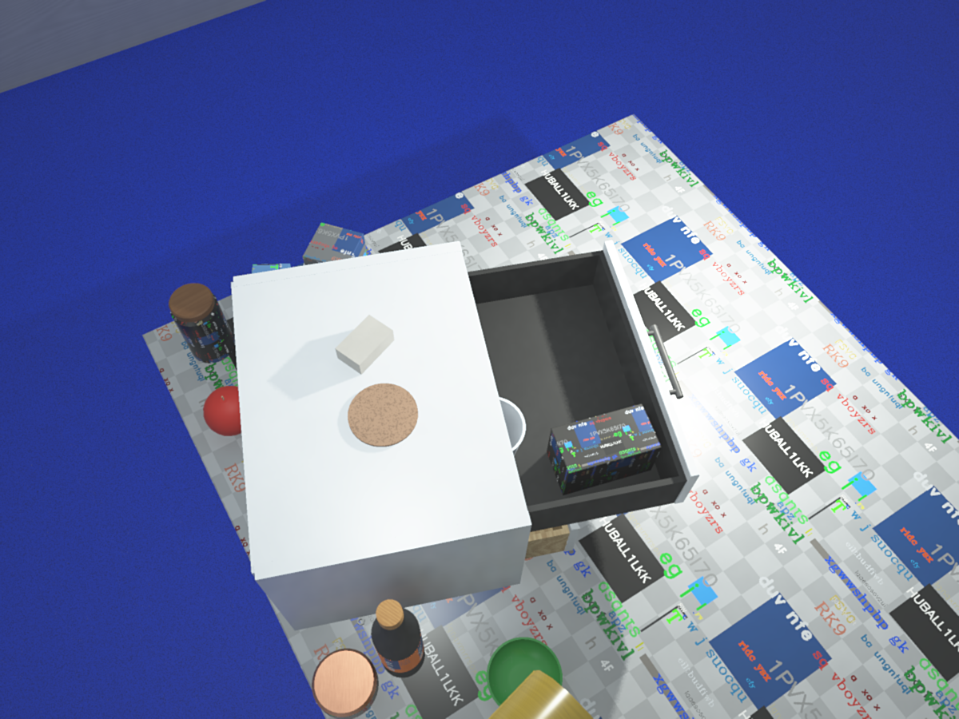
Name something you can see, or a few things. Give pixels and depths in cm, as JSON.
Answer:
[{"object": "can", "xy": [345, 684], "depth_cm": 107.2}, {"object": "bottle", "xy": [398, 639], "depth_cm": 96.9}]

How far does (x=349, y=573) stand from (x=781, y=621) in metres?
0.615

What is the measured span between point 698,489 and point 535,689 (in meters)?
0.617

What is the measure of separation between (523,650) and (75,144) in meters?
2.484

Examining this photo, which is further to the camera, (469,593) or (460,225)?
(460,225)

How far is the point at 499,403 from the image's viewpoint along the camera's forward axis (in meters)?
1.047

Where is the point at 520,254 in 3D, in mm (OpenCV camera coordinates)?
(74, -190, 1483)

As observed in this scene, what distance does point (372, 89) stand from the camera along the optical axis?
2.958m

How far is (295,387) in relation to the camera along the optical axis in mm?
1056

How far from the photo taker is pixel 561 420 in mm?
1161

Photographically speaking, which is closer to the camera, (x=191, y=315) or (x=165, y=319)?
(x=191, y=315)

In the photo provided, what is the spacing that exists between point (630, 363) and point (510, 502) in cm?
30.3

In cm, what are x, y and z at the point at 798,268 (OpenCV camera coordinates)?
(99.6, -28.3, 256.6)

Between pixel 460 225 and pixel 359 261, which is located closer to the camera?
pixel 359 261

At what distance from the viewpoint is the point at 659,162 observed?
1604mm

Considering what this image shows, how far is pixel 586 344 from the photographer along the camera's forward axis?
1226 millimetres

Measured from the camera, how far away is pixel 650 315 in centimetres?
141.9

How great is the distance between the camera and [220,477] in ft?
4.119
